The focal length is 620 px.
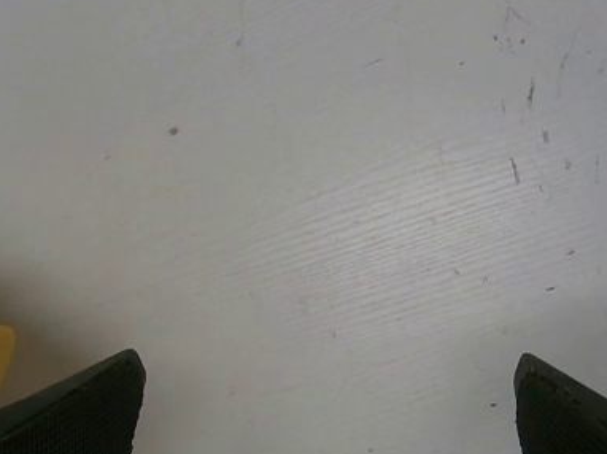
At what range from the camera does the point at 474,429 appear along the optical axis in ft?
1.07

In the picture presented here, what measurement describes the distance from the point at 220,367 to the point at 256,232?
0.293 ft

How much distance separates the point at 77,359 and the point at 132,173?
0.14 metres

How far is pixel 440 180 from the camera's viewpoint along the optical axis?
361 millimetres

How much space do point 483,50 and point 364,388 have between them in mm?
208

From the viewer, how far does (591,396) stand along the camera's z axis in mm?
106

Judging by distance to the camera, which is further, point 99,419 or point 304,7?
point 304,7

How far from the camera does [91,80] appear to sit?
477mm

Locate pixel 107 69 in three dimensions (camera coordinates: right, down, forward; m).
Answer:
(-0.140, -0.112, 0.472)

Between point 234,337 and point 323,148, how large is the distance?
0.13m

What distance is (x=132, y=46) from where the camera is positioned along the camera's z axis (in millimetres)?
467

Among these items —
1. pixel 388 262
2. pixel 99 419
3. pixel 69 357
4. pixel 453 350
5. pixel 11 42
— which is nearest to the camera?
pixel 99 419

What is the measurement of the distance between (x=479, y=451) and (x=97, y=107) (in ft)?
1.15

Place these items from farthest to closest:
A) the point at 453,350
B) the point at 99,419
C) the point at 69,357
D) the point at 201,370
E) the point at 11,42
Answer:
1. the point at 11,42
2. the point at 69,357
3. the point at 201,370
4. the point at 453,350
5. the point at 99,419

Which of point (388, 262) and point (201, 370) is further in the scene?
point (201, 370)

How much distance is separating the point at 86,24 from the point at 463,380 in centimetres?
37.2

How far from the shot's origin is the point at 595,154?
32.9 centimetres

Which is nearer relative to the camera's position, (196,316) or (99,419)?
(99,419)

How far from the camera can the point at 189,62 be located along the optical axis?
17.51 inches

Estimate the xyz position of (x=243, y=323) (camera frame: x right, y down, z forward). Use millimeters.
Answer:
(-37, 61, 395)

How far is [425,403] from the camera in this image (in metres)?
0.34

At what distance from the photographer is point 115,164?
0.46 metres

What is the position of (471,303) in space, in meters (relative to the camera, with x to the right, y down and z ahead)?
(0.094, 0.043, 0.341)
